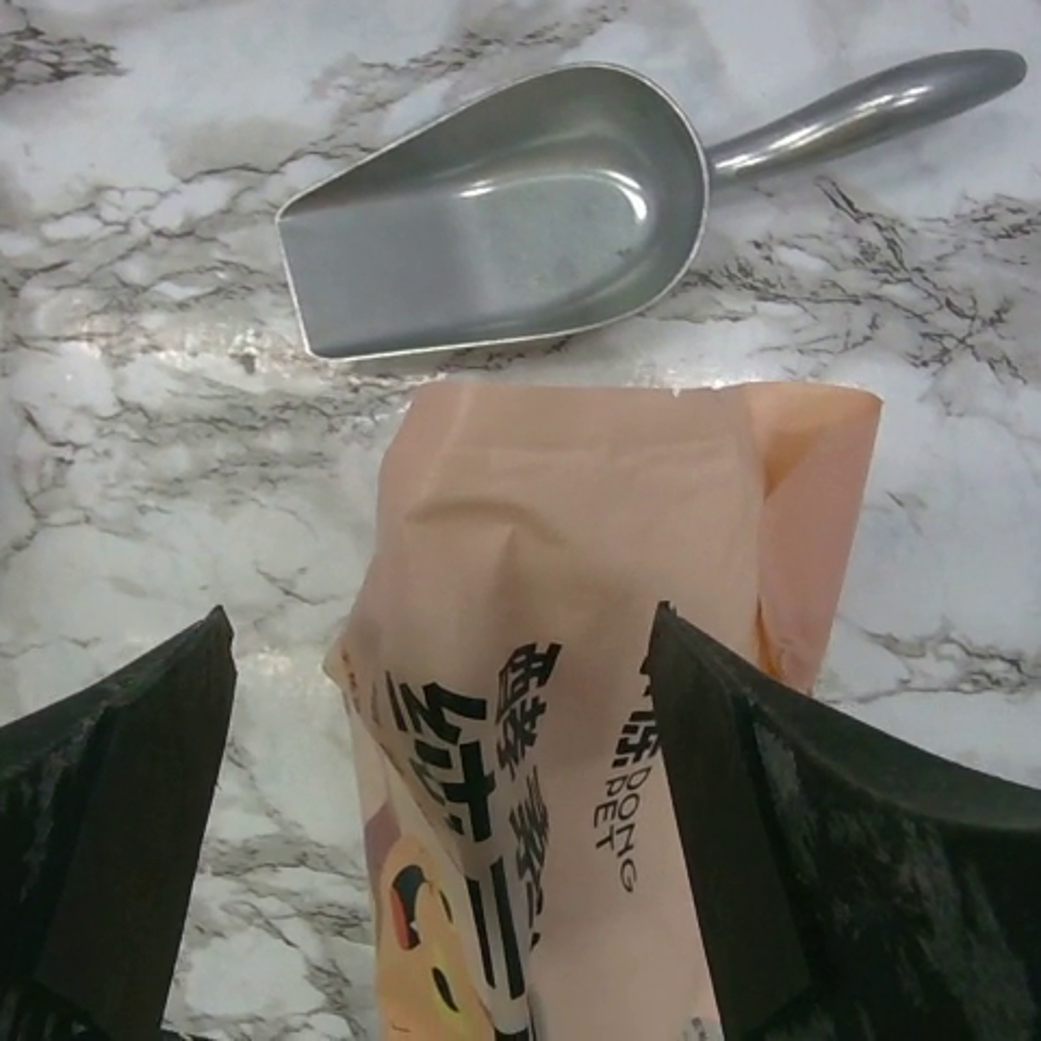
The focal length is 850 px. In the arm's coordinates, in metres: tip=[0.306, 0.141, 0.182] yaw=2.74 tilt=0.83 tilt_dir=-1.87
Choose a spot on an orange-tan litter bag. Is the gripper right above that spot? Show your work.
Orange-tan litter bag: at (543, 510)
Going straight down, the gripper lands at: (439, 637)
Error right in the picture ~ 0.019 m
Error up in the picture ~ 0.022 m
Picture right, in the arm's axes = (cos(yaw), sin(yaw)) = (cos(2.74), sin(2.74)) = (-0.920, 0.391)
Picture up, in the arm's axes = (-sin(yaw), cos(yaw)) = (-0.391, -0.920)
Move = error right * picture right + error up * picture up = 0.019 * (-0.920, 0.391) + 0.022 * (-0.391, -0.920) = (-0.026, -0.013) m
Goal = tip + move = (0.306, 0.141) + (-0.026, -0.013) = (0.280, 0.128) m
Distance to move = sqrt((-0.026)**2 + (-0.013)**2) = 0.029 m
Lined up (within 0.02 m)? 0.029 >= 0.02, so no
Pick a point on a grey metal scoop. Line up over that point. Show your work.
Grey metal scoop: at (538, 215)
Going straight down, the gripper lands at: (439, 637)
Error right in the picture ~ 0.012 m
Error up in the picture ~ 0.122 m
Picture right, in the arm's axes = (cos(yaw), sin(yaw)) = (cos(2.74), sin(2.74)) = (-0.920, 0.391)
Picture up, in the arm's axes = (-sin(yaw), cos(yaw)) = (-0.391, -0.920)
Move = error right * picture right + error up * picture up = 0.012 * (-0.920, 0.391) + 0.122 * (-0.391, -0.920) = (-0.059, -0.108) m
Goal = tip + move = (0.306, 0.141) + (-0.059, -0.108) = (0.247, 0.033) m
Distance to move = sqrt((-0.059)**2 + (-0.108)**2) = 0.123 m
Lined up before moving (within 0.02 m)? 0.123 >= 0.02, so no
